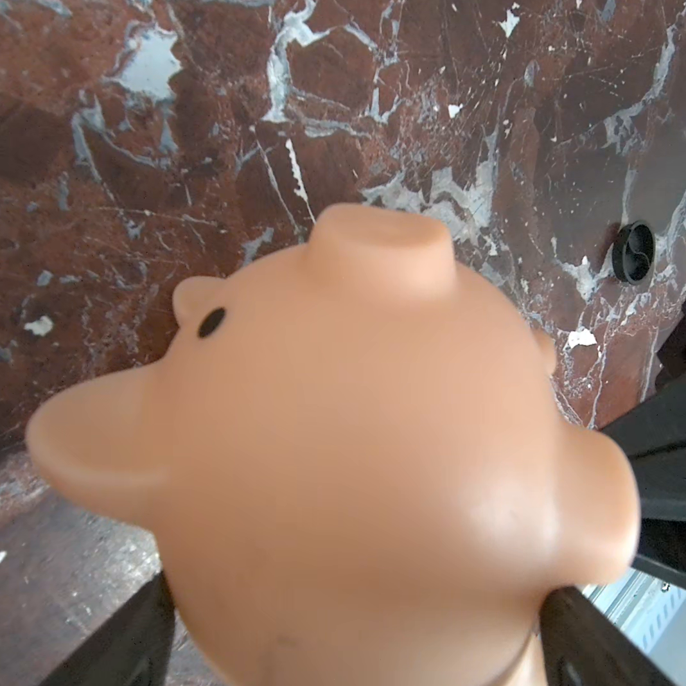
The piggy bank within 10 centimetres of the fingers' ends? Write 1 for yes and 0 for no.

1

